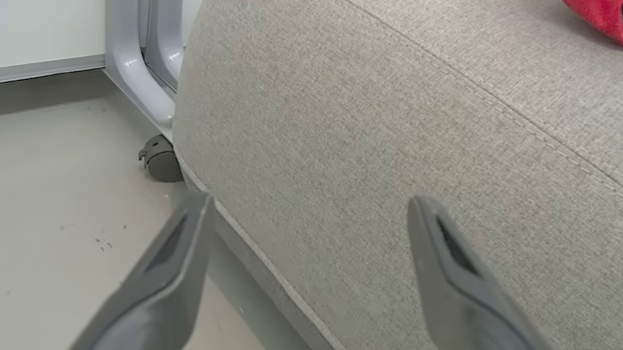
The distance from the camera to point 303,292 is thirty-seven centimetres.
In this image, the depth of the caster seen at 161,161 is roughly fifty-nine centimetres.
From the viewpoint of this photo, the seat seen at 455,140 is twenty-seven centimetres away.
Comparing how far point 398,130 and point 23,264 are from the camera, the farther is point 23,264.
Point 367,169 sits thirty centimetres from the camera.
The z-distance from the camera to point 215,329 is forty-seven centimetres.
The camera sees point 583,231 at a depth of twenty-three centimetres.
Point 534,7 is at a depth of thirty-three centimetres.
